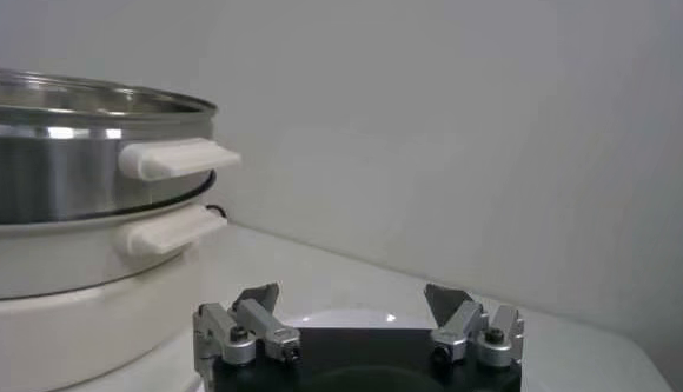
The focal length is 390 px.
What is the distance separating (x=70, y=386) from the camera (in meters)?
0.300

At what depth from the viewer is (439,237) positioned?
543 millimetres

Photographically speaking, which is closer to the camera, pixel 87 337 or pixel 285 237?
pixel 87 337

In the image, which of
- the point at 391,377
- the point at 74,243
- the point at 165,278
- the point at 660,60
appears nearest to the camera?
the point at 391,377

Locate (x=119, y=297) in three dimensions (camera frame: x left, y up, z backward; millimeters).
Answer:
(176, -80, -299)

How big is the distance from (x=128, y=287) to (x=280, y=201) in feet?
1.076

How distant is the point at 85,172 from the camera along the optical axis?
0.833 ft

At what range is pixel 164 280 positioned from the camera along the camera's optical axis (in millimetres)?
338

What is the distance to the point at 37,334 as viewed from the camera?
0.265m

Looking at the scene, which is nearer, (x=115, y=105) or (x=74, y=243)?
(x=74, y=243)

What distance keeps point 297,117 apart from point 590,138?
0.387 metres

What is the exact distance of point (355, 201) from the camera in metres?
0.575

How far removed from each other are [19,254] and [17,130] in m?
0.083

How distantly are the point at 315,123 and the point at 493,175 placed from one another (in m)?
0.262

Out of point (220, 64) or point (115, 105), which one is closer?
point (115, 105)

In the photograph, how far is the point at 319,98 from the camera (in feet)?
1.871

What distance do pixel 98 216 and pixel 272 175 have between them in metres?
0.355

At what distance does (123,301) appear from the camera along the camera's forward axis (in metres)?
0.302

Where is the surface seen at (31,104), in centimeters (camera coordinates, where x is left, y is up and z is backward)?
(35.4, 10.5, -43.1)

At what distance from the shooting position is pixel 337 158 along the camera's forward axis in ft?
1.875

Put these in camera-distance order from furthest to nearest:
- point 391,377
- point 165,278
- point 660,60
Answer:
point 660,60 → point 165,278 → point 391,377

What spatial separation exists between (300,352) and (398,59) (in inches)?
17.92

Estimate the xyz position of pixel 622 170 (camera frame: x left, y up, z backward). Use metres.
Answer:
(-0.330, 0.030, -0.455)
